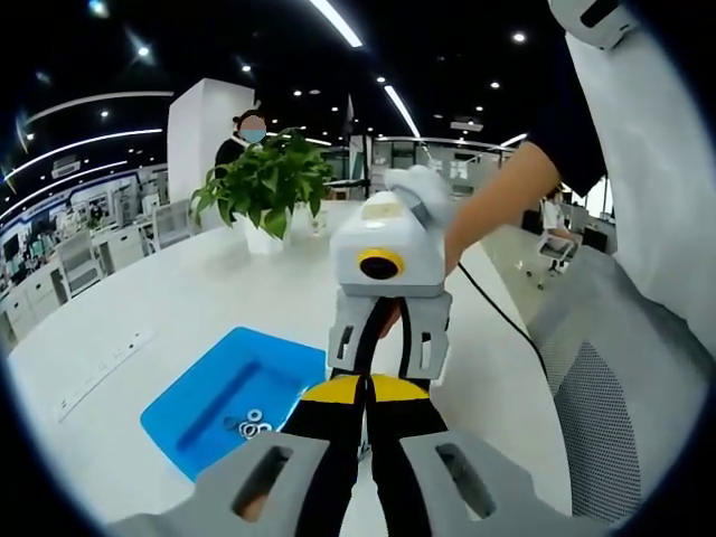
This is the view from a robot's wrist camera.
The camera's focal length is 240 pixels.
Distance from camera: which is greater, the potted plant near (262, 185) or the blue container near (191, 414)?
the potted plant
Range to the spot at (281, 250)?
649mm
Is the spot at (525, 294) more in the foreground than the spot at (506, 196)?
no
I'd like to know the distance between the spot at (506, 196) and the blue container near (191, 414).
391mm
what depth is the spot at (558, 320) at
254mm
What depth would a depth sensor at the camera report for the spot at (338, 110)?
4175mm
